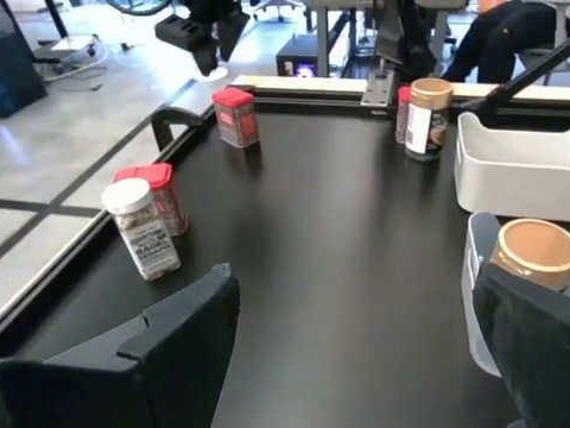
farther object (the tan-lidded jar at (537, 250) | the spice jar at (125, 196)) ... the spice jar
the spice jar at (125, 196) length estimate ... 0.115 metres
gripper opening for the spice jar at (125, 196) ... 0.043 metres
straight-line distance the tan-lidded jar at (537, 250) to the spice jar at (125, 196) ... 0.384 metres
